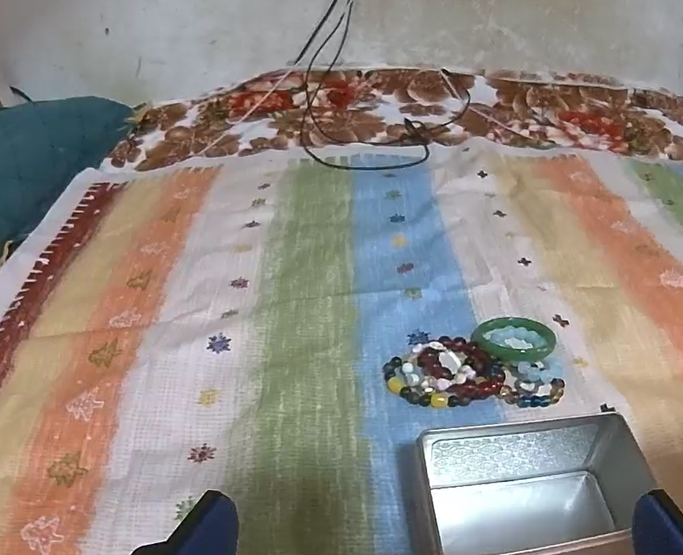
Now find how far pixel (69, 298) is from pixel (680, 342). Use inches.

Approximately 27.7 inches.

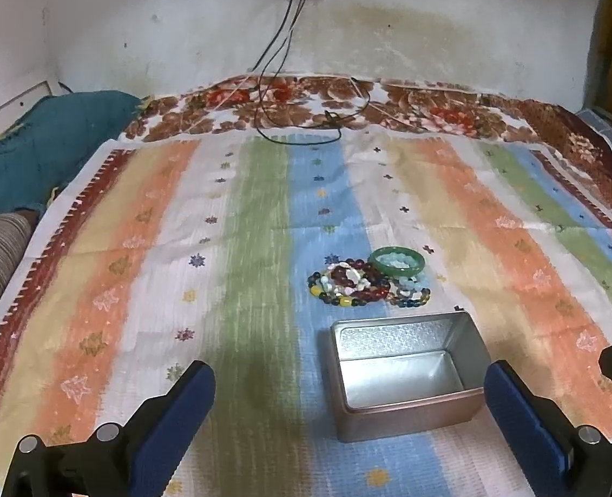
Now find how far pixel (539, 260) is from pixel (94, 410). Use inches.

Approximately 25.8 inches.

